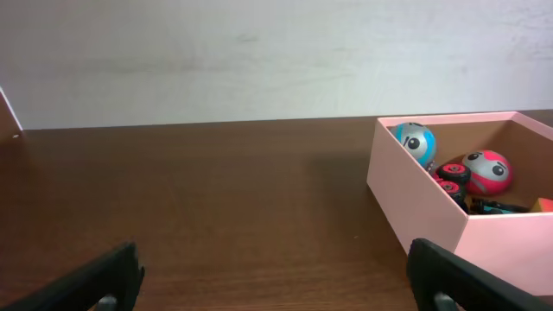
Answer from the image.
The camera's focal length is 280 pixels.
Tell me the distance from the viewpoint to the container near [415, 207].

27.9 cm.

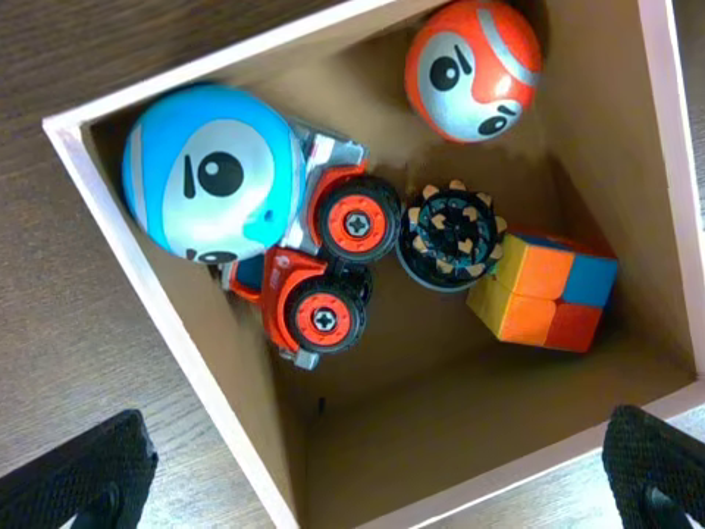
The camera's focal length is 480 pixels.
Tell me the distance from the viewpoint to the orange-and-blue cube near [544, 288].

22.2 cm.

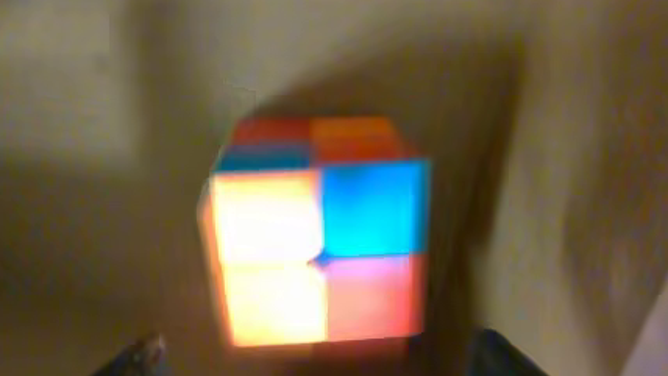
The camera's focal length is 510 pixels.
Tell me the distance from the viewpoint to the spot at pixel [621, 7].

10.9 cm.

